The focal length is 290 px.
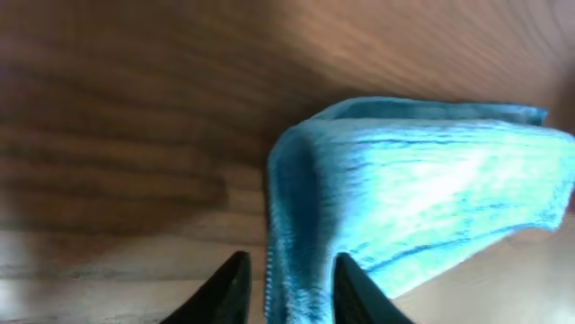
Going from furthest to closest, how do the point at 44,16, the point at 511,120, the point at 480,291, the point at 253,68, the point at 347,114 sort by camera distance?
the point at 480,291 > the point at 511,120 > the point at 347,114 > the point at 253,68 > the point at 44,16

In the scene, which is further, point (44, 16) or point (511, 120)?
point (511, 120)

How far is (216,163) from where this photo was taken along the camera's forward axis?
111mm

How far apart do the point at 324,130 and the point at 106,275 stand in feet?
0.31

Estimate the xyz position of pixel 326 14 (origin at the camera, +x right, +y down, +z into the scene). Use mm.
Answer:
(16, -65, 129)

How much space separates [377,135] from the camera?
0.14 meters

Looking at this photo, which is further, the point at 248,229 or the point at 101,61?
the point at 248,229

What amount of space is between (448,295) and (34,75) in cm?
29.3

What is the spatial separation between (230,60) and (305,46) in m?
0.04

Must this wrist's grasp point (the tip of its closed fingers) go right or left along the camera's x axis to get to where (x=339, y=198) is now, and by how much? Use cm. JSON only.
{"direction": "right", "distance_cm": 2.3}

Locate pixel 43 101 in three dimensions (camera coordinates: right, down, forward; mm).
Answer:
(-68, -17, 79)

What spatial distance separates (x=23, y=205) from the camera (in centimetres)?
8.0

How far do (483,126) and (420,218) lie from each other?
2.93 inches

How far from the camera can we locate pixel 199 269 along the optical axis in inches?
4.45

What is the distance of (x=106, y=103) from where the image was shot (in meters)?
0.09

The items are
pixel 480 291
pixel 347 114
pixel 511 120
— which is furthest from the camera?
pixel 480 291

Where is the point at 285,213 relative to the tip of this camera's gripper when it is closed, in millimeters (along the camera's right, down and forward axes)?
(-1, -12, 30)

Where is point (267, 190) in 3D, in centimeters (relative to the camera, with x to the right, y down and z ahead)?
(-0.9, 1.2, 12.5)

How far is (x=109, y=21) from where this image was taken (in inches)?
3.34

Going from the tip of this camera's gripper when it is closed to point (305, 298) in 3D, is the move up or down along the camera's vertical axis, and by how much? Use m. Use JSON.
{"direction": "down", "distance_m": 0.026}

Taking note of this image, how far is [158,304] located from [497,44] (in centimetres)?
28.1

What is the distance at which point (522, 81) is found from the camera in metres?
0.27

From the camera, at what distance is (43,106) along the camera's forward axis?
0.08 metres

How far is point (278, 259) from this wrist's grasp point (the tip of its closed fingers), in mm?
34

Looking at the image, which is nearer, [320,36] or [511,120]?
[320,36]

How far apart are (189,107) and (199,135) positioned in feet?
0.03

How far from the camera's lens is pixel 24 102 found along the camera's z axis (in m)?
0.08
